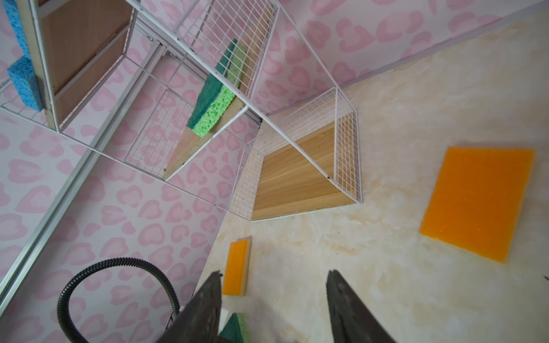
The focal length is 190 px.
Query: Determine whether the orange sponge at (x=471, y=213) or the bottom board at (x=294, y=189) is closer to the gripper's fingertip.
Result: the orange sponge
Query: Tell me the distance from the viewpoint to the green sponge at (x=216, y=97). I need it in centimeters.
Result: 19.2 centimetres
Query: Q: in the gripper's frame, how should the end effector translate to align with the green sponge at (x=216, y=97)? I need it in centimeters.
Result: left 5.4 centimetres, up 6.4 centimetres
